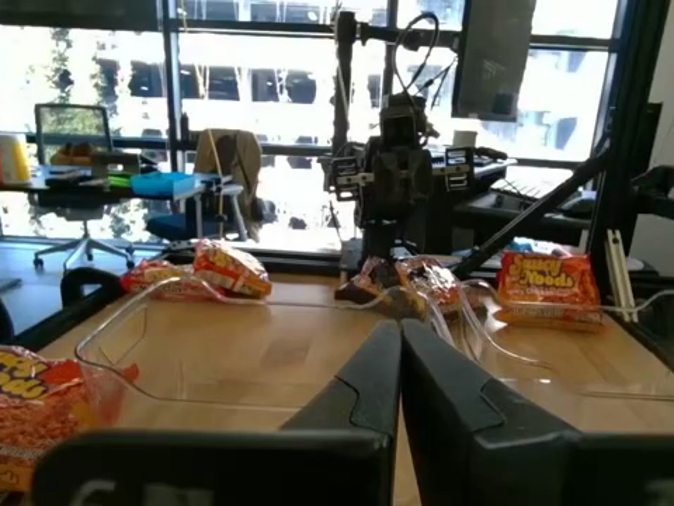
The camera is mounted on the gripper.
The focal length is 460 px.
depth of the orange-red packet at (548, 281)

Looks like 0.613 meters.

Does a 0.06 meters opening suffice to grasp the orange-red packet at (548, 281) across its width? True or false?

false

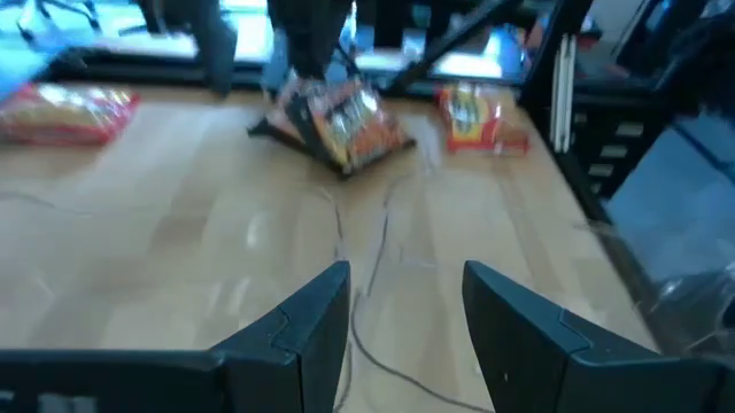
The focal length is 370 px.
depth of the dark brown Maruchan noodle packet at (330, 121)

Looks like 0.424 meters.

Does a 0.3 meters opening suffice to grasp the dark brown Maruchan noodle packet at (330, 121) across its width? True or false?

true

